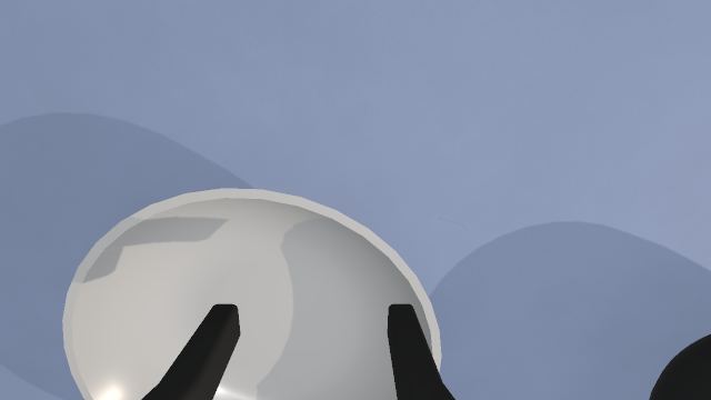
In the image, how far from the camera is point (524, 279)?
0.496 feet

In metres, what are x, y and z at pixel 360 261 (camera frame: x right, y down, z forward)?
(0.002, 0.022, 0.135)

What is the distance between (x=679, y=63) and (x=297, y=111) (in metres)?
0.128

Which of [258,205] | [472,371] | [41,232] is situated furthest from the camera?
[472,371]

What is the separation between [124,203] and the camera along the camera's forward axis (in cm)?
14.0

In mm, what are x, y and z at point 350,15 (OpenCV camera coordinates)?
(-2, -59, 119)

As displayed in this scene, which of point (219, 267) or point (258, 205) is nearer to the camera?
point (258, 205)

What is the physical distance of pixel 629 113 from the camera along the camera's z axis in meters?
0.129

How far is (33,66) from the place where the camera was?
0.123m

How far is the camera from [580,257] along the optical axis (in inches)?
5.82

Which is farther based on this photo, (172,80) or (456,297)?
(456,297)

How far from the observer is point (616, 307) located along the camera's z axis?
15.6 centimetres

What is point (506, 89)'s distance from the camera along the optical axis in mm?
126

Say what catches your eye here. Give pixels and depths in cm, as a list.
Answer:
- bowl [256,265]: 14.4 cm

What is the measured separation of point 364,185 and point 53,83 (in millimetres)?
110

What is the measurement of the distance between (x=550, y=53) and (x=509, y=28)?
1.6cm

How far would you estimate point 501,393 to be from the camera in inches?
6.74

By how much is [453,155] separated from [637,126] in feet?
0.210
